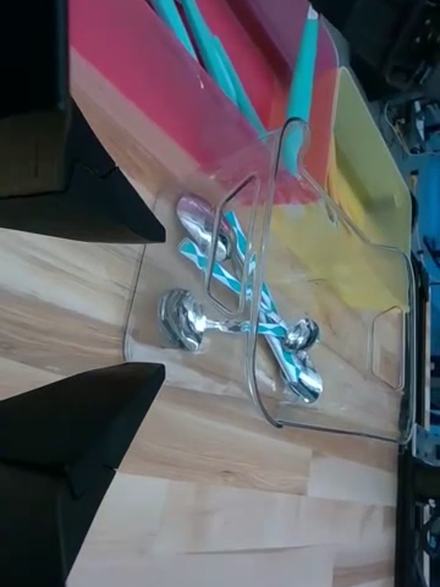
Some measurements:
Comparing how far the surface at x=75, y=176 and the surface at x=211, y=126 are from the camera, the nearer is the surface at x=75, y=176.
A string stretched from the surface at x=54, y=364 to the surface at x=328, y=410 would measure 33.4 cm.
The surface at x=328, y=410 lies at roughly 45.5 cm from the camera.
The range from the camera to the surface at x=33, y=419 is 7.6 cm.
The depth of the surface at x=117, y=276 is 24.5 cm.
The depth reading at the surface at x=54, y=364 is 21.2 cm.
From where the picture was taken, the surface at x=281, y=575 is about 36.4 cm away.
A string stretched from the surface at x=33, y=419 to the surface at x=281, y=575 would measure 37.6 cm.
